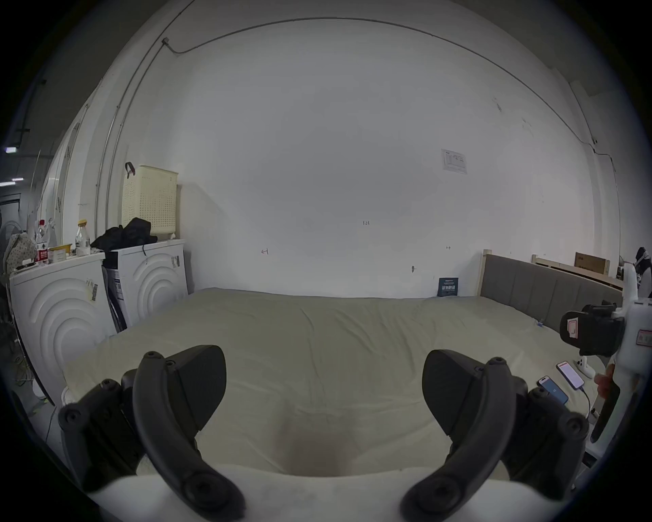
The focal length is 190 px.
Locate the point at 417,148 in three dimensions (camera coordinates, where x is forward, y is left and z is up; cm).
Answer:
(107.7, -62.1, 77.4)

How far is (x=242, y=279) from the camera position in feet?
4.070

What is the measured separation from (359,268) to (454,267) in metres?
0.716

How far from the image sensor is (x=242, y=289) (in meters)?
1.251

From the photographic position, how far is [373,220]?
3.818ft

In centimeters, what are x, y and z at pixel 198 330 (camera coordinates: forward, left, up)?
(63.5, 51.4, -27.8)

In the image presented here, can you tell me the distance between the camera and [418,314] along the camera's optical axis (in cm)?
88.7

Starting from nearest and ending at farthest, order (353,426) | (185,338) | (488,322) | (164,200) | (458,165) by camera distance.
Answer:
1. (353,426)
2. (185,338)
3. (488,322)
4. (164,200)
5. (458,165)

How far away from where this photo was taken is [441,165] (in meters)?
1.087

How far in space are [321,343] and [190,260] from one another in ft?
3.954

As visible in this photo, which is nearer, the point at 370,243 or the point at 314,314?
the point at 314,314

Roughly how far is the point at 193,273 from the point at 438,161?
197.1cm

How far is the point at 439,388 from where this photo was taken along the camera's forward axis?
67mm

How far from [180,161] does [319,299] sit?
1.518 m

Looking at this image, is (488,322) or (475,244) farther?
(475,244)

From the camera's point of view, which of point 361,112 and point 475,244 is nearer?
point 361,112

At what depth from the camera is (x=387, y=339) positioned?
673 millimetres

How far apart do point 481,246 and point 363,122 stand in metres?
1.251

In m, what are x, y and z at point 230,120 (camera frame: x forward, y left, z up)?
(1.064, 0.716, 1.049)

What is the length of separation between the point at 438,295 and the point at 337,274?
0.753 meters

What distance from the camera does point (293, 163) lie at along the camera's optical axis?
1.119 m

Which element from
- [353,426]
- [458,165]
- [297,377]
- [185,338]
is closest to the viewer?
[353,426]

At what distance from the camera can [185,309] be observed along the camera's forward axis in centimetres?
79.2
